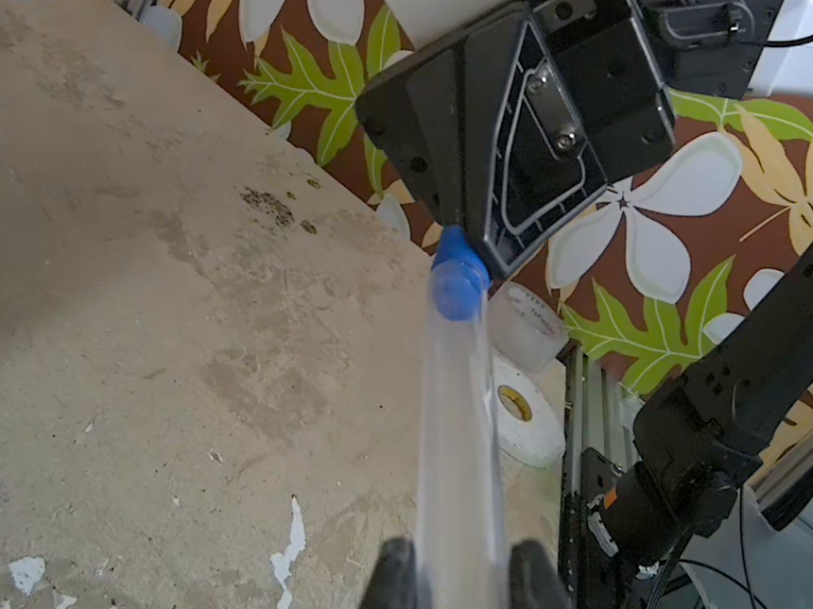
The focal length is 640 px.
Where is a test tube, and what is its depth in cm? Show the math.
Pixel: (460, 554)
Endpoints: (416, 513), (501, 508)
Size in pixels = sqrt((501 - 416)**2 + (513 - 508)**2) = 85 px
True size ~ 1.3 cm
Depth = focal length * true size / size in pixels = 640 * 1.3 / 85 = 9.8 cm
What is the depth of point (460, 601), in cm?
8.1
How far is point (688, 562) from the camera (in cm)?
60.5
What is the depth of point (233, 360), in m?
0.45
